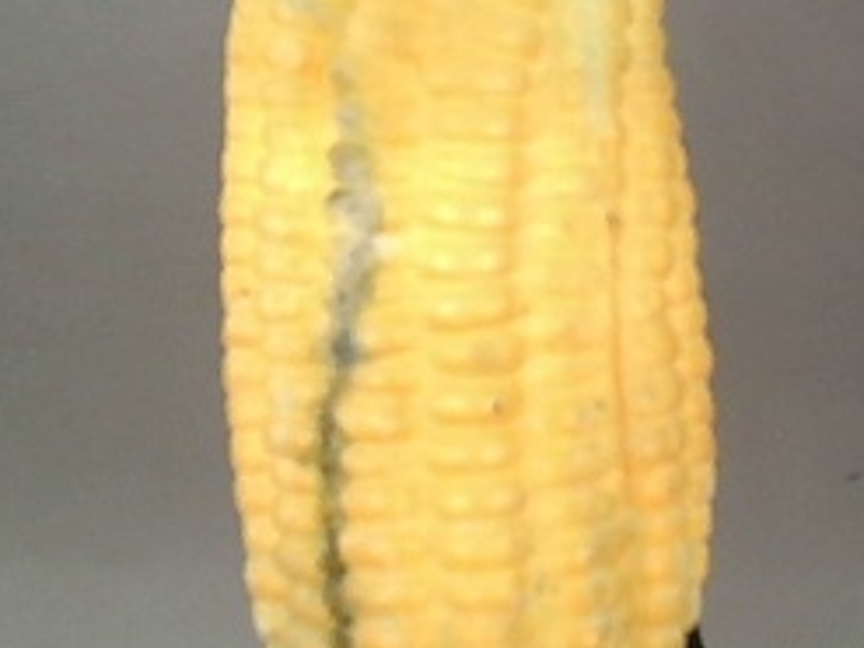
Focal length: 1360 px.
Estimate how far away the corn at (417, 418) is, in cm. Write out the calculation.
Physical size ≈ 4.4 cm
Edges: (231, 429), (709, 403)
Apparent size = √((709 - 231)² + (429 - 403)²) = 479 px
Distance from the camera = focal length × physical size / apparent size = 1360 × 4.4 / 479 = 12.5 cm
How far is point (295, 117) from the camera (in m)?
0.114
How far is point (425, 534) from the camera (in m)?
0.117
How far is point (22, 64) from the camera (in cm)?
29.1
